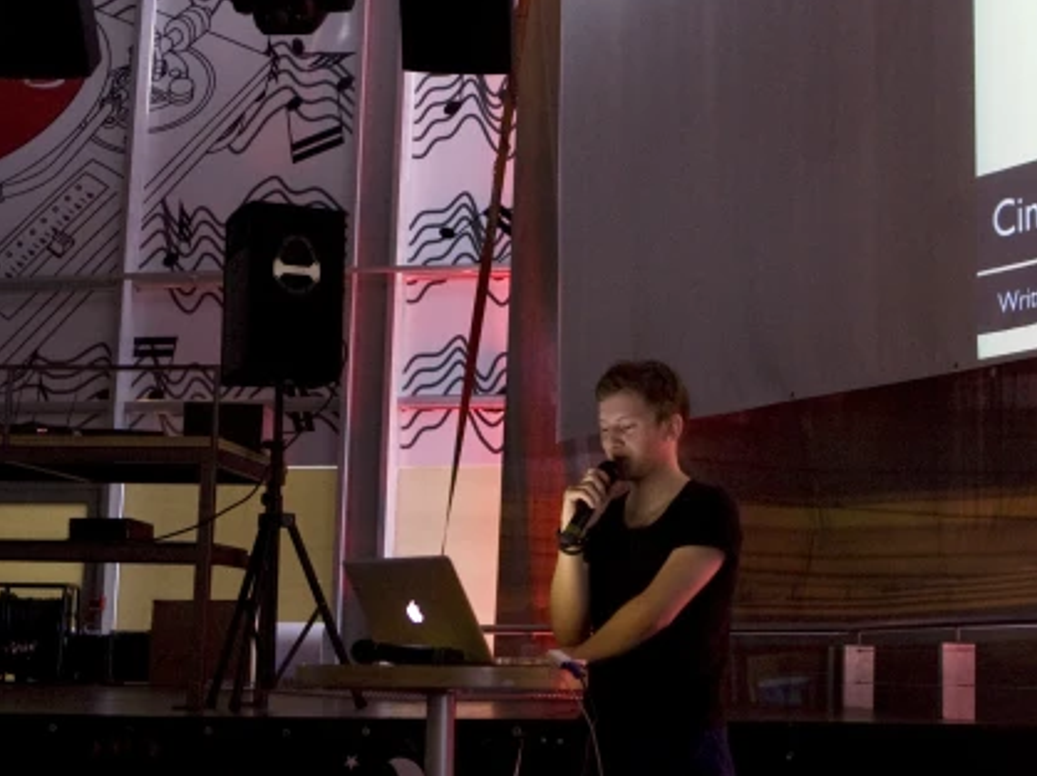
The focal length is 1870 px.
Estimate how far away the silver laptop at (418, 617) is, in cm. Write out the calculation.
Opposite edges: (347, 563), (492, 660)
Physical size ≈ 33.4 cm
Apparent size = sqrt((492 - 347)^2 + (660 - 563)^2) = 174 px
Depth = focal length * physical size / apparent size = 1870 * 33.4 / 174 = 359.0 cm
